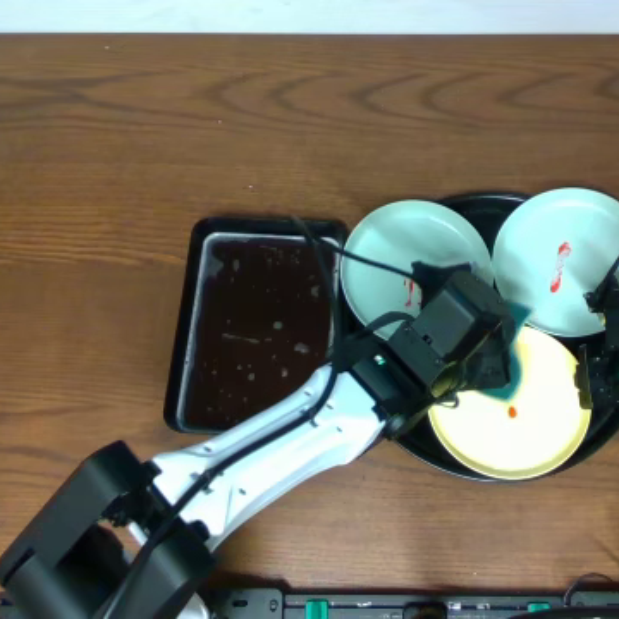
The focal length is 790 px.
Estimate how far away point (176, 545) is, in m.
0.421
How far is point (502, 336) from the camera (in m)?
0.722
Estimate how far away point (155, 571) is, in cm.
41.8
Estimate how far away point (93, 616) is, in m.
0.429
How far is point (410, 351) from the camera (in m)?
0.634
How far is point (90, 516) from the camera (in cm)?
43.3
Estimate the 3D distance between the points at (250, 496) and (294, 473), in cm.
4.3
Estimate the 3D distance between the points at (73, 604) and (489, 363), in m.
0.419
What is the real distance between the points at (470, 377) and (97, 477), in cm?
36.6
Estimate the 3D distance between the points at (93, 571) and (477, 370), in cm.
38.0
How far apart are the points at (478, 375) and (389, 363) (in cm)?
14.1
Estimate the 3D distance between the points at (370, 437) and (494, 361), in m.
0.208
